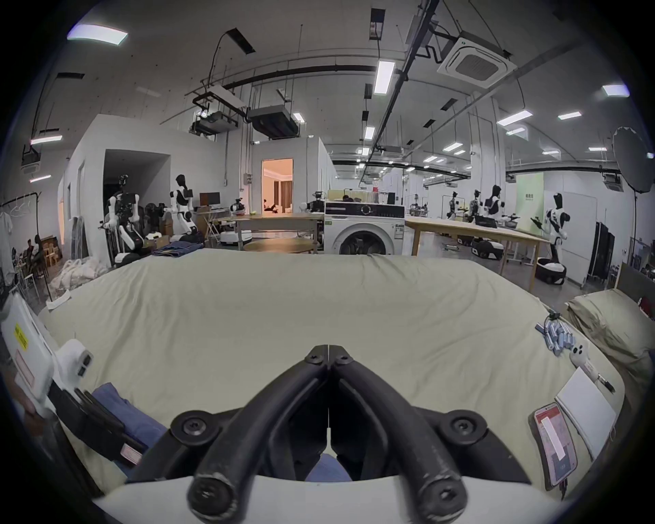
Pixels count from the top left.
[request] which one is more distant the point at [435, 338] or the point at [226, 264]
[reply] The point at [226, 264].
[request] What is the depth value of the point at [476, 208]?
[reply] 396 centimeters.
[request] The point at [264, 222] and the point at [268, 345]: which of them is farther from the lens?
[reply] The point at [264, 222].
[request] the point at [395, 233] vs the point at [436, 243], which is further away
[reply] The point at [436, 243].
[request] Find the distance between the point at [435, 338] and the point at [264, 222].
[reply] 148 centimeters.
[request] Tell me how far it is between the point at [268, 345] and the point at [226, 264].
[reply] 59 centimeters.
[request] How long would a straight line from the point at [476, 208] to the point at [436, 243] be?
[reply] 148 centimeters.
